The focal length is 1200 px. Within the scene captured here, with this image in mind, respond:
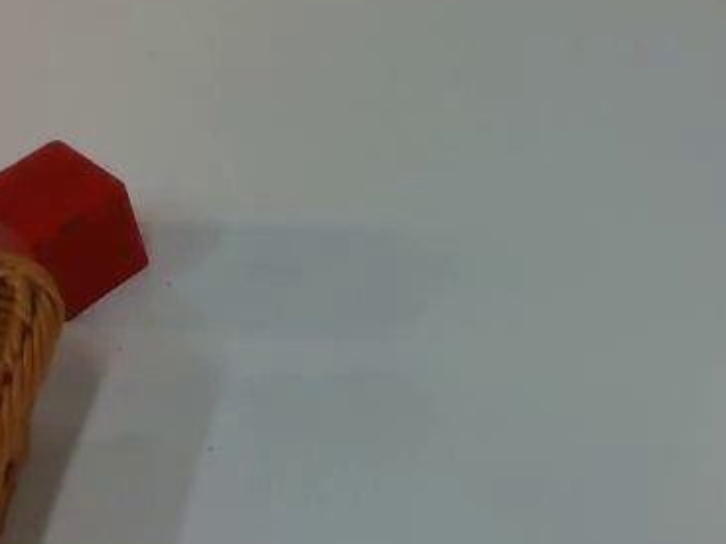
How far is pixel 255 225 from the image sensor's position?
587mm

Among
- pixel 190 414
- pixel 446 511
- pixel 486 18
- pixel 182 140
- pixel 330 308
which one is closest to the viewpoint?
pixel 446 511

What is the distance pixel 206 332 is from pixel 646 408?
0.195 m

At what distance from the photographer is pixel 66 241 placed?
20.78 inches

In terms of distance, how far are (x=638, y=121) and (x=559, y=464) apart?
0.224m

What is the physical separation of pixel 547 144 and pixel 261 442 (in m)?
0.226

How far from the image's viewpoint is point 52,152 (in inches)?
21.91

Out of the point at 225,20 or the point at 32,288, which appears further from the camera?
the point at 225,20

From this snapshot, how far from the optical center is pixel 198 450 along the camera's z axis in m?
0.491

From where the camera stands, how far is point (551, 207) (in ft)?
1.898

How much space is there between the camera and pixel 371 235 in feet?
1.888

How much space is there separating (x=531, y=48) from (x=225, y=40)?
0.560 feet

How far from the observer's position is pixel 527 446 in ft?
1.565

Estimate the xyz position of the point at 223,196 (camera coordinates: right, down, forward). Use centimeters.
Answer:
(-6.8, -3.7, 60.4)

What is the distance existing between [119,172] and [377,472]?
23.3 centimetres

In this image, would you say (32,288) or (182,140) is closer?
(32,288)

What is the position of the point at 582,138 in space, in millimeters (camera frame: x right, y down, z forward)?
(112, -68, 614)

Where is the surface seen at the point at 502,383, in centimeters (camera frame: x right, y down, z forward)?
(5.8, 4.7, 50.2)

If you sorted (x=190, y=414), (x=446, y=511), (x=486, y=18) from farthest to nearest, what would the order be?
(x=486, y=18), (x=190, y=414), (x=446, y=511)

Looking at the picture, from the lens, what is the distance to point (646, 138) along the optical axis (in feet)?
2.002

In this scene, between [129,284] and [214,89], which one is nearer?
[129,284]

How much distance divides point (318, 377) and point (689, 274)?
0.175 meters

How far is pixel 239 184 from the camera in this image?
609 millimetres
